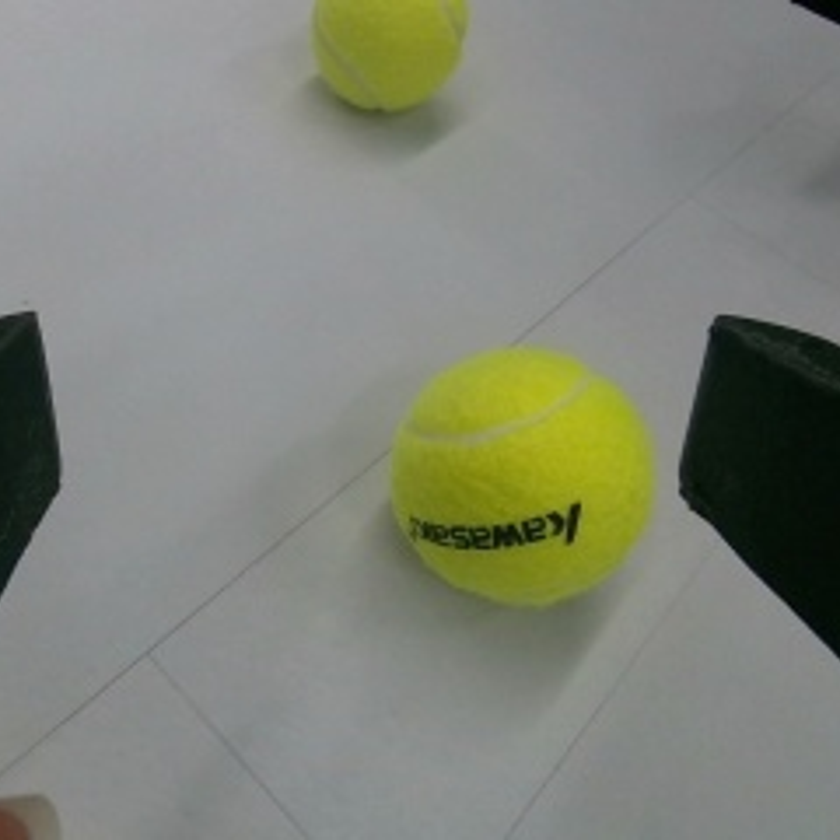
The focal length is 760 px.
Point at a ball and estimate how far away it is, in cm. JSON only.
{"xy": [523, 474], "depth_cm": 17.1}
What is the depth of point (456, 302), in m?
0.278
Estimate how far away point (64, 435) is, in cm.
22.2
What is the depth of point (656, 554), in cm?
22.9
